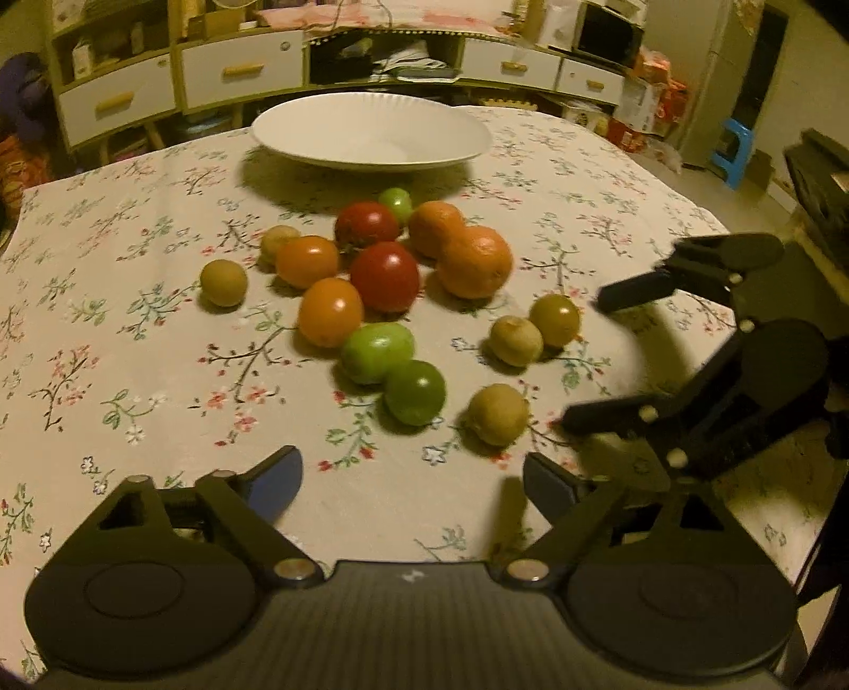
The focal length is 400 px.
Is the orange located at <474, 261> too wide for the fingers, given they open to 100 mm? True or false?
Answer: False.
With respect to the fruits located at <382, 298>, what is the relative position of the orange located at <474, 261> along the camera's left/right, up/down and forward/back axes?
Answer: 47 mm to the right, then 20 mm up, then 4 mm forward.
